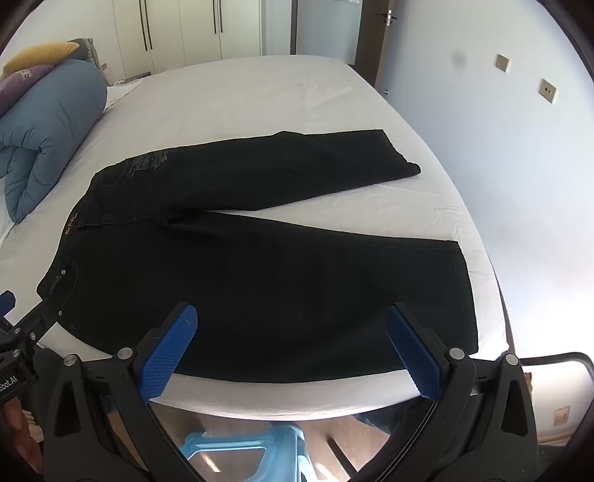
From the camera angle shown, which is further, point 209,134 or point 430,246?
point 209,134

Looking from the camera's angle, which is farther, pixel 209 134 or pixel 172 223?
pixel 209 134

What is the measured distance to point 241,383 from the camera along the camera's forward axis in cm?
22.6

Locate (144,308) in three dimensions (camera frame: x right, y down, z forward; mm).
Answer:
(-205, 97, 261)

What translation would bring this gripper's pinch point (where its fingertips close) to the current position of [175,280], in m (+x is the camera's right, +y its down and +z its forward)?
(-0.165, 0.022, 0.162)

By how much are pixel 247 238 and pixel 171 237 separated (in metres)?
0.12

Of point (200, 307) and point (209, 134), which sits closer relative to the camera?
point (200, 307)

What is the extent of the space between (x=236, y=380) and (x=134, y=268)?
0.23 metres

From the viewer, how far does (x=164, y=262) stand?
306mm

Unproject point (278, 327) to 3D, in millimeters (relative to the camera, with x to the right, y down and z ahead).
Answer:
(-15, 105, 260)

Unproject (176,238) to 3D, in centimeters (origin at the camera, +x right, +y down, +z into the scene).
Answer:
(-18.0, 0.0, 32.6)

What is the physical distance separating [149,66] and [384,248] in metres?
3.25

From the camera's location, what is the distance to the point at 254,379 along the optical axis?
0.23 metres

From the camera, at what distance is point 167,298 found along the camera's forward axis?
275 millimetres

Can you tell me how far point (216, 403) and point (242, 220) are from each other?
263mm

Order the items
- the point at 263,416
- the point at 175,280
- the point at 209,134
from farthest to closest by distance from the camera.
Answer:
the point at 209,134 > the point at 175,280 > the point at 263,416

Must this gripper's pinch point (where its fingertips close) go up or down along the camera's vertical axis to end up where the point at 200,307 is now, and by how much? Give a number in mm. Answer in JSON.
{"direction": "down", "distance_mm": 52}

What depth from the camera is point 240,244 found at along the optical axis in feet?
1.07

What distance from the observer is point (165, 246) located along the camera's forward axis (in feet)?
1.04

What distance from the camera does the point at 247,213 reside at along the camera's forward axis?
14.25 inches

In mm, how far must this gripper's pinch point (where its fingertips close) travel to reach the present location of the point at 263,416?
192

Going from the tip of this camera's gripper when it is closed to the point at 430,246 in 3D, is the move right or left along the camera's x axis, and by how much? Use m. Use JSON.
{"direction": "right", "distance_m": 0.228}

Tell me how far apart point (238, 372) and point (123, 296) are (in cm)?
20.5

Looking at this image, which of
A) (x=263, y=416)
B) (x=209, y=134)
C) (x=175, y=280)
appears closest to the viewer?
(x=263, y=416)

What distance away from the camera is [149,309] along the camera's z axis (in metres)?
0.26

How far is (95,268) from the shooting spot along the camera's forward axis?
289 mm
